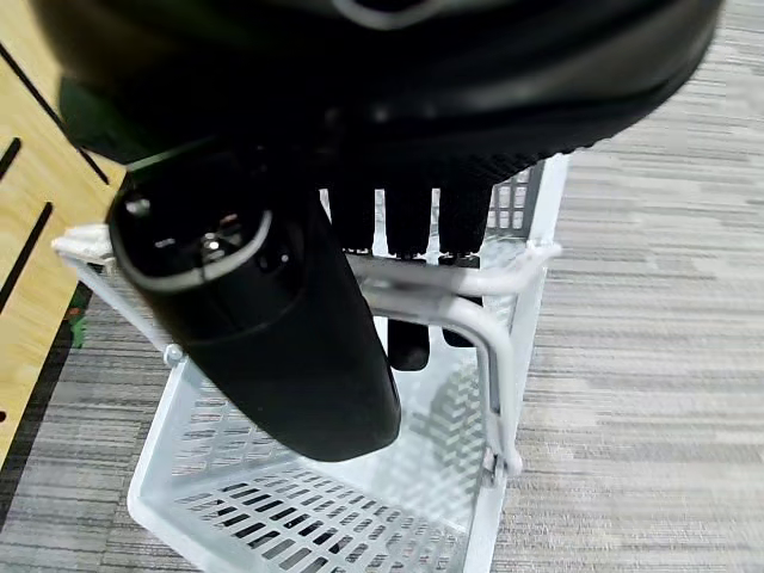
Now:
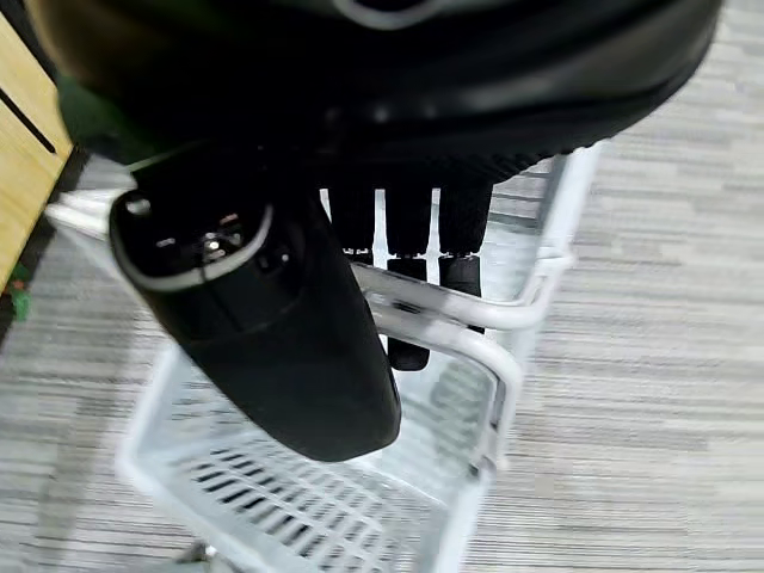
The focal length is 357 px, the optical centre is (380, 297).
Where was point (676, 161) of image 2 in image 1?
[699, 178]
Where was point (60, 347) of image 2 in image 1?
[117, 373]
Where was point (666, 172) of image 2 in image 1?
[691, 189]
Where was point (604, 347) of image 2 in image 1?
[649, 362]
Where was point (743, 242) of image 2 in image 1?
out of view
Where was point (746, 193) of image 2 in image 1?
out of view
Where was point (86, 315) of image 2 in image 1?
[141, 341]
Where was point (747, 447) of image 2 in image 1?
out of view
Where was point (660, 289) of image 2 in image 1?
[698, 303]
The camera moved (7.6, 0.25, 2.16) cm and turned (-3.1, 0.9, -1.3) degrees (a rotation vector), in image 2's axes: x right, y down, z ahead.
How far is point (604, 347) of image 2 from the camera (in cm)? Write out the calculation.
In image 1: (649, 362)
Lens distortion: small
Without the rotation = (649, 362) rotated by (3.1, -0.9, 1.3) degrees = (637, 347)
Disparity in x = 637 - 604 = 33 px
Pixels from centre = 637 - 380 = 257 px
Depth = (focal length × move right - pixels from centre × move ahead) / disparity = (357 × 7.6 - 257 × 2.16) / 33 = (2713.2 - 555.12) / 33 = 2158.08 / 33 = 65.4 cm
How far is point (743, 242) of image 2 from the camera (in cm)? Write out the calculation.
In image 1: out of view, so can't triangulate
Depth by eye ≈ 76.7 cm
